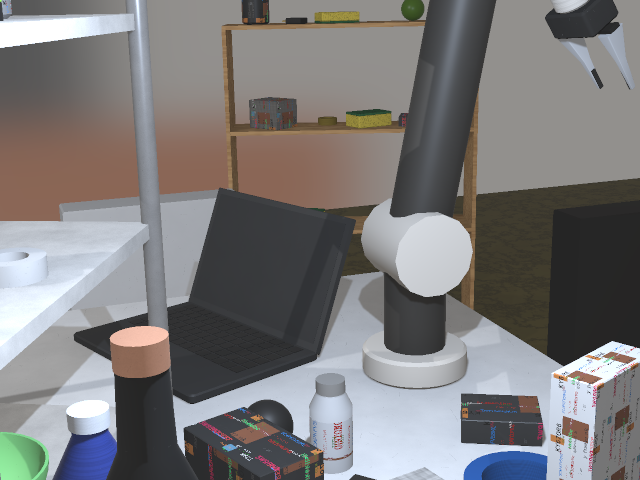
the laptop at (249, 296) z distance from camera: 134 centimeters.
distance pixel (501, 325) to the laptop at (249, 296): 240 centimeters.
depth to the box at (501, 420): 99 centimeters.
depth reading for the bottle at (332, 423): 92 centimeters.
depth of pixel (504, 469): 91 centimeters.
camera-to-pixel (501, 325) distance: 359 centimeters.
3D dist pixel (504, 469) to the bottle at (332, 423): 17 centimeters.
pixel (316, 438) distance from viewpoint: 94 centimeters.
